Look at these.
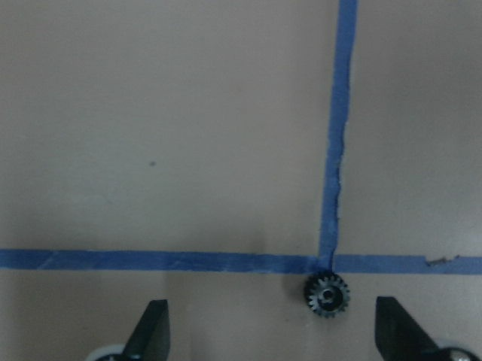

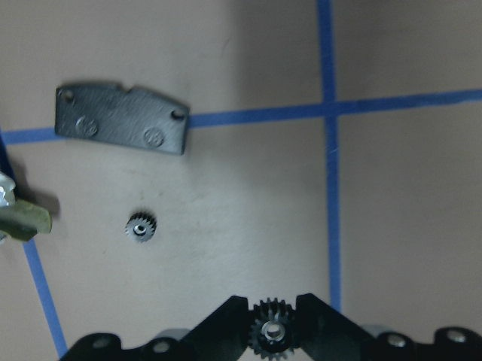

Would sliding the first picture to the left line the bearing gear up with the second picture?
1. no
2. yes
2

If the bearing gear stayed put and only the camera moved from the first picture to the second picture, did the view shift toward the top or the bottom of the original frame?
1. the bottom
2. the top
1

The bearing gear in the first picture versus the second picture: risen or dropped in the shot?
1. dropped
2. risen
1

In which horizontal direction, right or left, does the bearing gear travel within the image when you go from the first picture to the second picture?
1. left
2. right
1

